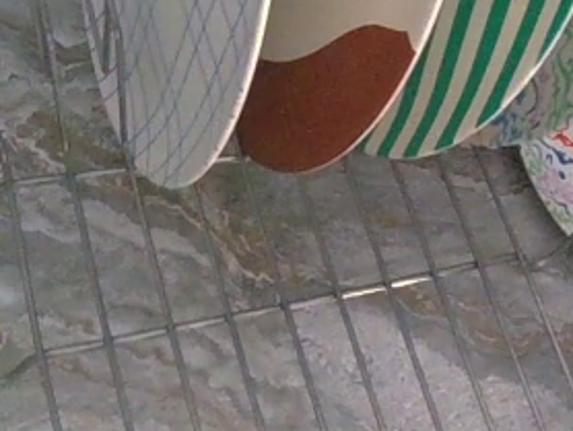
<question>Checking: how far is the surface at (145, 31) from my camera right now?</question>
<answer>37.0 cm, roughly.</answer>
<question>Checking: how far is the surface at (170, 242) from my camera right now?</question>
<answer>40.4 cm, roughly.</answer>
<question>Checking: how far is the surface at (423, 170) from my camera right now?</question>
<answer>45.0 cm, roughly.</answer>
